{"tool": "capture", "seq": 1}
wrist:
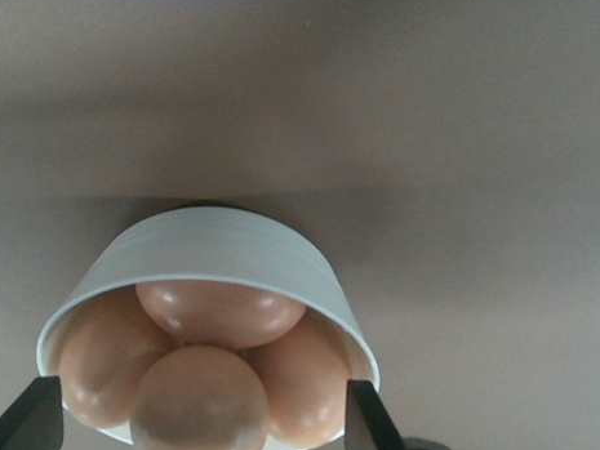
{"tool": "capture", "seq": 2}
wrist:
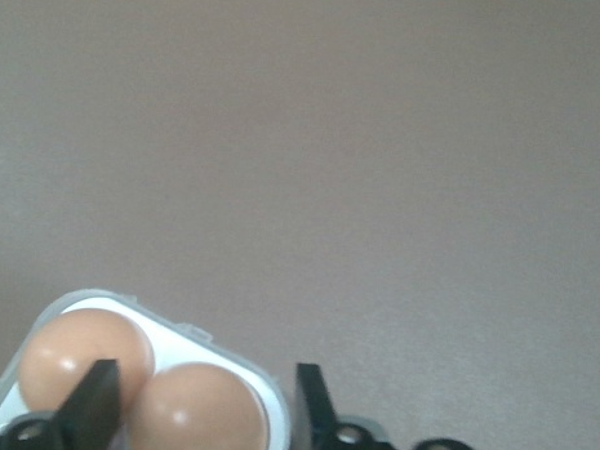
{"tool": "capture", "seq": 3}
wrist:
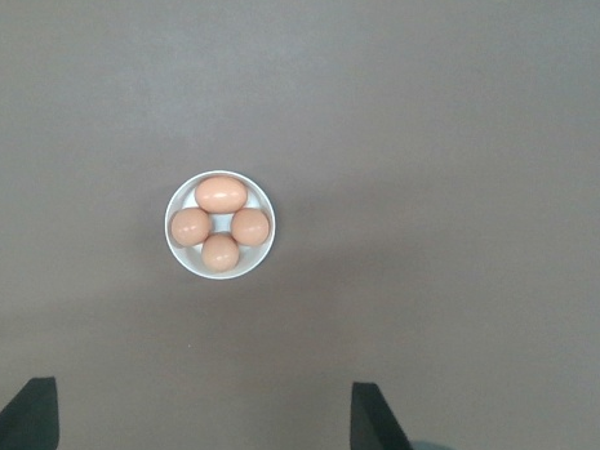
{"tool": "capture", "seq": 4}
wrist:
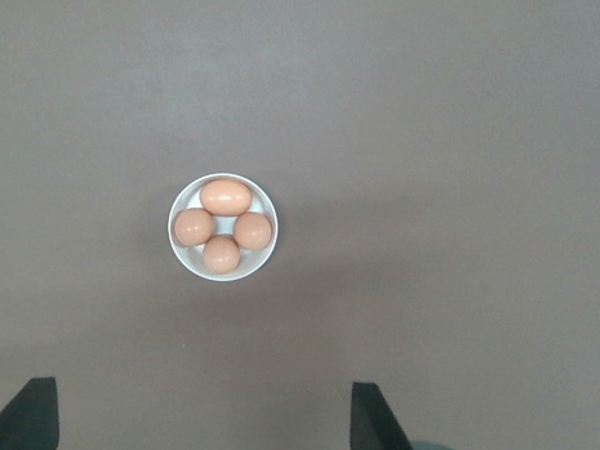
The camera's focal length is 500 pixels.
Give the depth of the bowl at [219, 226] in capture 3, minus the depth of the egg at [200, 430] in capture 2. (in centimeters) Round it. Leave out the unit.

43

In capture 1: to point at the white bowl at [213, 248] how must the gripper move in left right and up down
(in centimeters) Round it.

0 right, 5 up

